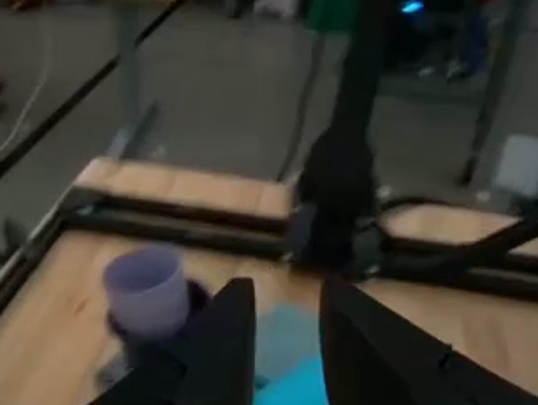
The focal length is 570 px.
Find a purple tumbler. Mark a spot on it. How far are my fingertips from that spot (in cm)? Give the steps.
Where the fingertips would meet: at (297, 311), depth ≈ 11.0 cm
Purple tumbler: at (132, 291), depth ≈ 54.5 cm
Forward = object depth - fingertip depth = 54.5 - 11.0 = 43.5 cm
Right of the fingertips ≈ -11.7 cm
Down from the fingertips ≈ 5.6 cm
Distance = √(forward² + right² + down²) = √(43.5² + (-11.7)² + 5.6²) = 45.4 cm
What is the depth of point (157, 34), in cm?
431.9
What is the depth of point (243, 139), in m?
2.999
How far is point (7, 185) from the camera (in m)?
2.520
